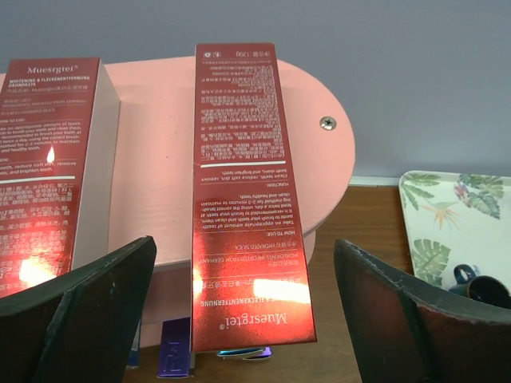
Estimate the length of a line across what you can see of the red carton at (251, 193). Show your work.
Actual size ≈ 5.4 cm
Endpoints: (193, 199), (294, 189)
Size in the image = √((294 - 193)² + (199 - 189)²) = 101 px
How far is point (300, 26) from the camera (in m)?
0.410
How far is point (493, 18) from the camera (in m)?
0.393
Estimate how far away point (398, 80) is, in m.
0.476
